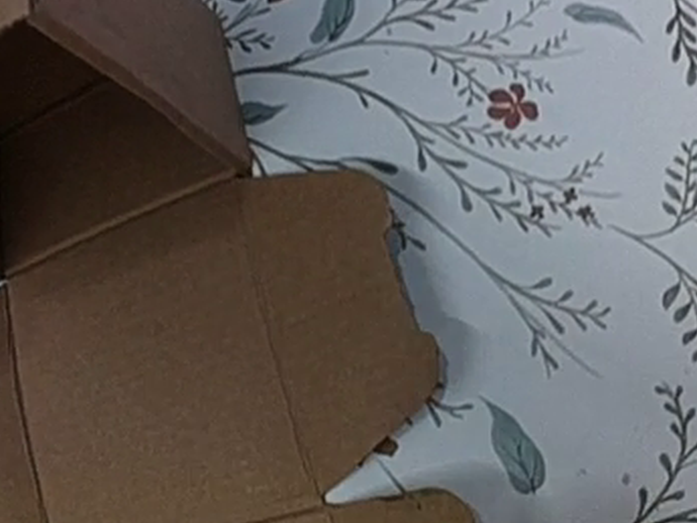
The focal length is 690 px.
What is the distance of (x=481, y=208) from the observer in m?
0.185

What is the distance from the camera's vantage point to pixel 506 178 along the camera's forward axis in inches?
7.25

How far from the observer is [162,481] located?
19.6 centimetres

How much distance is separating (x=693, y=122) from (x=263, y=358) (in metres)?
0.138

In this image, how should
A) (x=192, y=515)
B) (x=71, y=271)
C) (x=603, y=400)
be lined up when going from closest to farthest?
(x=603, y=400), (x=192, y=515), (x=71, y=271)

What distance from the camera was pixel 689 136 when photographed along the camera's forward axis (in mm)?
170

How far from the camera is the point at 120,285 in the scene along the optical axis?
0.213 meters

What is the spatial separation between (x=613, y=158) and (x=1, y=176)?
214 millimetres

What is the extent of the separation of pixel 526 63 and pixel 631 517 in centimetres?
12.9

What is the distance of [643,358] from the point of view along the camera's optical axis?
163 millimetres

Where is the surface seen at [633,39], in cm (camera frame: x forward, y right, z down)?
(18.0, 8.2, -6.4)

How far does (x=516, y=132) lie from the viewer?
0.610 ft

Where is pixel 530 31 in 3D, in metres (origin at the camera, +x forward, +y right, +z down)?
(0.191, 0.053, -0.068)

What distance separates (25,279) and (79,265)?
2.6 centimetres

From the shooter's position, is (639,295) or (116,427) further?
(116,427)

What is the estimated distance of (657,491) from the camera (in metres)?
0.155

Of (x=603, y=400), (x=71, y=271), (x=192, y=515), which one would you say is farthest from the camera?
(x=71, y=271)

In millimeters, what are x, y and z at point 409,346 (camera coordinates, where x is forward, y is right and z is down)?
(182, 16, 23)

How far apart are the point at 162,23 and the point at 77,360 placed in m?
0.110

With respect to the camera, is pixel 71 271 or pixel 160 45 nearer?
pixel 160 45

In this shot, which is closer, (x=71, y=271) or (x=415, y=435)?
(x=415, y=435)

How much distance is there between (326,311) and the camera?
19.1 centimetres

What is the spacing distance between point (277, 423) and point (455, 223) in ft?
0.243
